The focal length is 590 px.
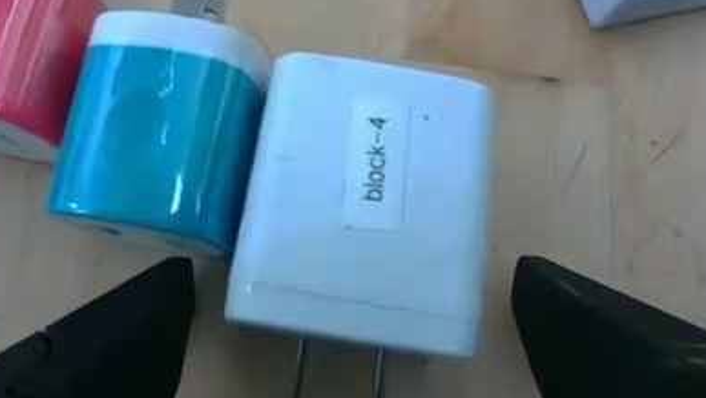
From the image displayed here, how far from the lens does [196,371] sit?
10.5 centimetres

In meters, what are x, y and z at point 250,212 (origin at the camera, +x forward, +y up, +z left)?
(0.085, -0.002, 0.015)

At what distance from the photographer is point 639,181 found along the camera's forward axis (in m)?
0.125

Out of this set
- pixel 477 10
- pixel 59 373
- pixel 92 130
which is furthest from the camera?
pixel 477 10

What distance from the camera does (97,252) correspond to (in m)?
0.107

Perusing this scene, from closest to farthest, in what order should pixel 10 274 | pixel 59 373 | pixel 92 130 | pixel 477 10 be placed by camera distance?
pixel 59 373
pixel 92 130
pixel 10 274
pixel 477 10

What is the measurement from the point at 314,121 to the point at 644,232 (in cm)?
7.4

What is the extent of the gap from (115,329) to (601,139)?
101mm

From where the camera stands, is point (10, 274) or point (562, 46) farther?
point (562, 46)

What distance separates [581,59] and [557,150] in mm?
22

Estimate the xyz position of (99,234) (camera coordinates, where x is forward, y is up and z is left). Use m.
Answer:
(0.108, -0.007, 0.048)

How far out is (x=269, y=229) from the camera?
84mm

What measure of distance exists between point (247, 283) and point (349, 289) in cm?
1.4

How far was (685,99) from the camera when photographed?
13.1 cm

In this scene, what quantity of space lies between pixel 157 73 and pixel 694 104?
11.1 centimetres

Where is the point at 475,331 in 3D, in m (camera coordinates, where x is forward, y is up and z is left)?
(0.087, -0.019, -0.017)

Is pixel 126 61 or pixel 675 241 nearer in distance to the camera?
pixel 126 61

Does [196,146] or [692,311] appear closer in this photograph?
[196,146]

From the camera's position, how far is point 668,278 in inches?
4.75

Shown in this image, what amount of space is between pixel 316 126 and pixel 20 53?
0.047 m

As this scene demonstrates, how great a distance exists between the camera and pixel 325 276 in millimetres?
84

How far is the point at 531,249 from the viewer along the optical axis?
119 millimetres

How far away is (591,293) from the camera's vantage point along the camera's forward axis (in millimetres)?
94
